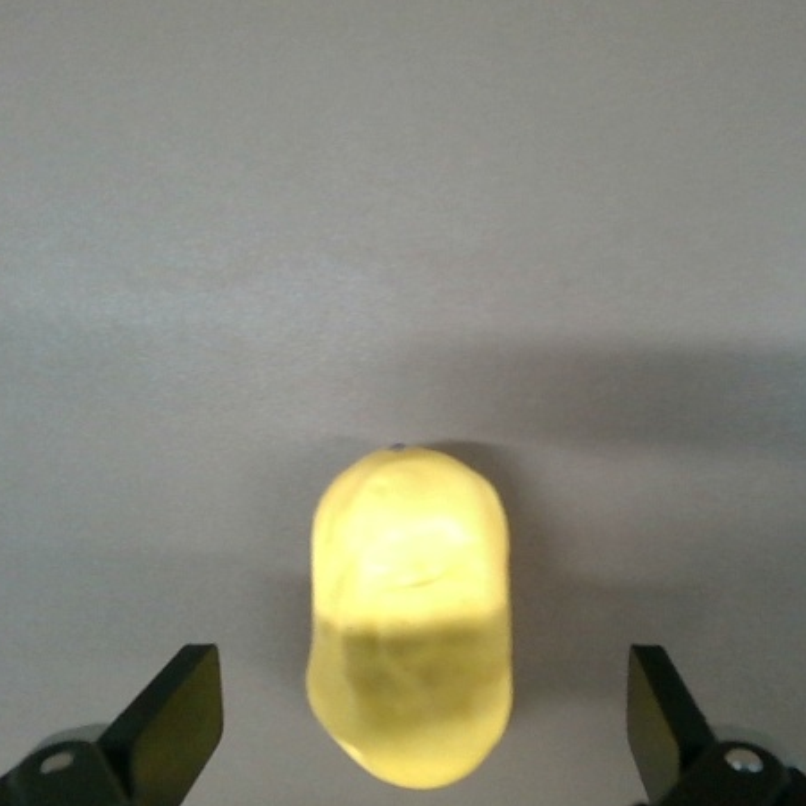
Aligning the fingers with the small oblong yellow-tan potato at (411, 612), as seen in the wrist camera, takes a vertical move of 25mm up.
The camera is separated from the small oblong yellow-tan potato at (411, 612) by 146mm.
